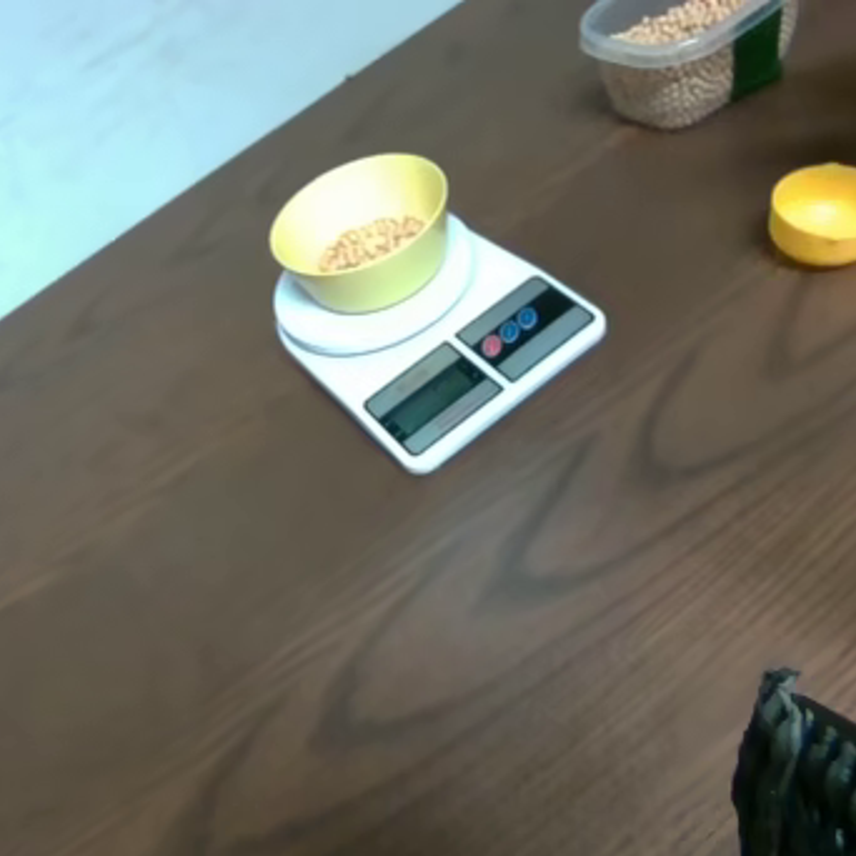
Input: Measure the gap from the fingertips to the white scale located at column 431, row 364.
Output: 16.4 inches
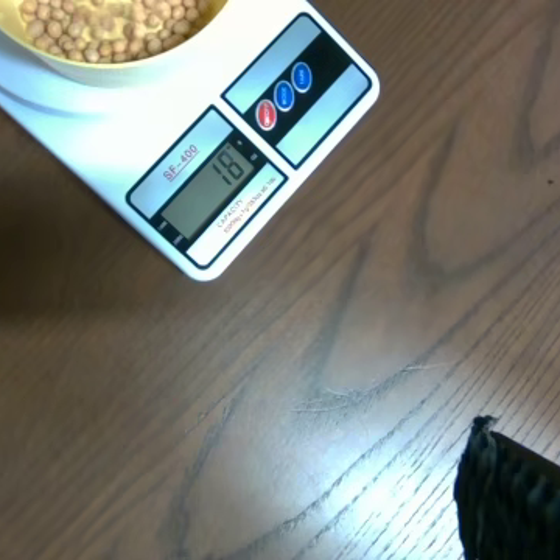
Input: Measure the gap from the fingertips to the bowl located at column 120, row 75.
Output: 7.3 inches
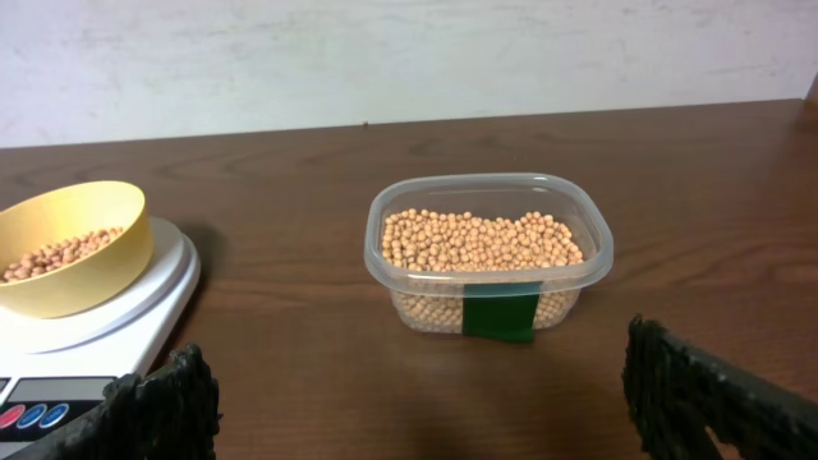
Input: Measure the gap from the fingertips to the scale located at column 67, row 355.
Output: 11.6 inches
